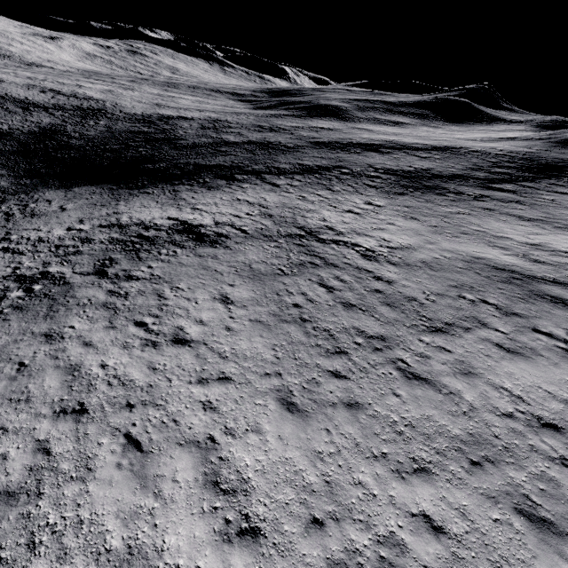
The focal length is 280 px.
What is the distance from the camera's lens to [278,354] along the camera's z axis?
10117 mm

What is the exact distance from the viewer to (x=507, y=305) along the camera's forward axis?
12.7 metres

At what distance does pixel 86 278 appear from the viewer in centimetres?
1564

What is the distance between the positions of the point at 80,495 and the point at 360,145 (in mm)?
51609

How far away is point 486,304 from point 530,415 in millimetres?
5853

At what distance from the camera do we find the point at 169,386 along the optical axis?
8.95m

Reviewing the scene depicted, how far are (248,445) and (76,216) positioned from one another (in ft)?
93.5

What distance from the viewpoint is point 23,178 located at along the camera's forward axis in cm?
3753

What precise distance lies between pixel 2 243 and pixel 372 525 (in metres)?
29.6

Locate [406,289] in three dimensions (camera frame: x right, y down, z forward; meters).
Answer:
(5.96, 0.28, 13.77)

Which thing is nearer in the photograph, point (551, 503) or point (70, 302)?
point (551, 503)

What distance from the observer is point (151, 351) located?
409 inches

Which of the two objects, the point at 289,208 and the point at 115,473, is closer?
the point at 115,473

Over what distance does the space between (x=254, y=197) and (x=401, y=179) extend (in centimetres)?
1693

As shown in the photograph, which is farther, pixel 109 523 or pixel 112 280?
pixel 112 280

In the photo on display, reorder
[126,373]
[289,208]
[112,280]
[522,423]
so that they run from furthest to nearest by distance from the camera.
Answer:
[289,208] > [112,280] > [126,373] > [522,423]

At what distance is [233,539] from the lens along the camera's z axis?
564cm

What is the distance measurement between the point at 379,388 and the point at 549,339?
7.50m

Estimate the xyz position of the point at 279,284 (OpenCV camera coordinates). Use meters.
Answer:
(-0.25, 0.02, 14.34)

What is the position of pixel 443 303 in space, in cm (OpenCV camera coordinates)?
(716, 90, 1277)

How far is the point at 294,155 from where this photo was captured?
139 feet

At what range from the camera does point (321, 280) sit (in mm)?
14656

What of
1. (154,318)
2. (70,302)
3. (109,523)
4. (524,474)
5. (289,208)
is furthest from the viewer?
(289,208)
